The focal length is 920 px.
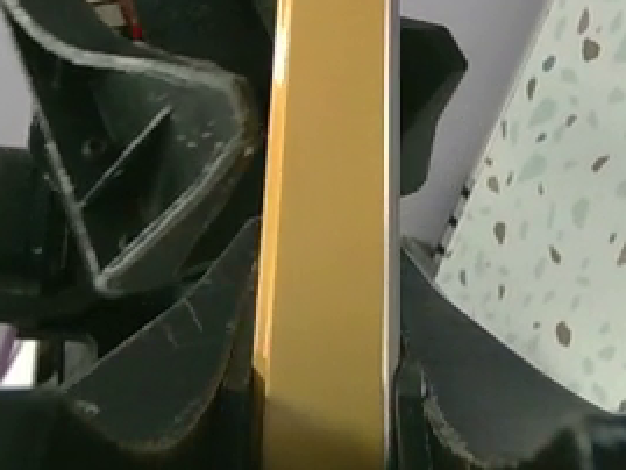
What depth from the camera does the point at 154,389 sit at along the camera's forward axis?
81 mm

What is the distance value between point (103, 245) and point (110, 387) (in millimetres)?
159

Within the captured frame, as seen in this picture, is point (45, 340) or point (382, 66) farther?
point (45, 340)

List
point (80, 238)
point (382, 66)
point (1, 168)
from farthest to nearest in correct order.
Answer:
point (1, 168) > point (80, 238) > point (382, 66)

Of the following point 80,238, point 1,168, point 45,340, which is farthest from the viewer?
point 45,340

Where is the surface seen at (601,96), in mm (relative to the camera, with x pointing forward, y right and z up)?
(653, 209, 100)

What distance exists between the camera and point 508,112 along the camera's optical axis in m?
0.756

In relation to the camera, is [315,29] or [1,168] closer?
[315,29]

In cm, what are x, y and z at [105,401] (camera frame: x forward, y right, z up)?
(7.8, -1.7, -1.4)

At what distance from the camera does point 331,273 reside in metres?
0.091

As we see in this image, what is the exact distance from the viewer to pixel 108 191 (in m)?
0.236

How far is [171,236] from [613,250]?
0.467 metres

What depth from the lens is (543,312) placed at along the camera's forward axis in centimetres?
67.6

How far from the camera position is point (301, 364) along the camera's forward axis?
3.45 inches

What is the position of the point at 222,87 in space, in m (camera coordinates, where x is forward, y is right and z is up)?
(0.186, -0.019, 0.030)

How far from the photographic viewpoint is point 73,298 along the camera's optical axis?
0.355 meters

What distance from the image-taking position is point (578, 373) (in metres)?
0.635

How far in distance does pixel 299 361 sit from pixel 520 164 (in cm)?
66.8

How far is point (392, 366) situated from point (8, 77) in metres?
0.654

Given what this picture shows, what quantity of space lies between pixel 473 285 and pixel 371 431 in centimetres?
69.1

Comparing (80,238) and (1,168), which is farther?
(1,168)

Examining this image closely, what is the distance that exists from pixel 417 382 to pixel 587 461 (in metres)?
0.050

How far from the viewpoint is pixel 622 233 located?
2.020 ft
